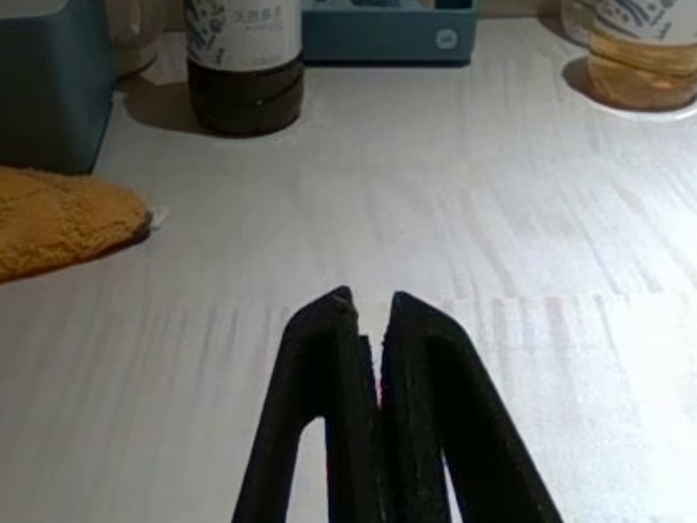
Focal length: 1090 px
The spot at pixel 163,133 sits 24.1 in from the camera.
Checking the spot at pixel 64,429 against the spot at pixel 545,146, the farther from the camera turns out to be the spot at pixel 545,146.
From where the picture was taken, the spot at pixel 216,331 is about 17.8 in away.
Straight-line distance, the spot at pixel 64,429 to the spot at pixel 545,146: 12.2 in.
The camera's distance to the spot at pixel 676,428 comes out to 15.8 in.
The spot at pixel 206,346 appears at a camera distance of 17.4 in.
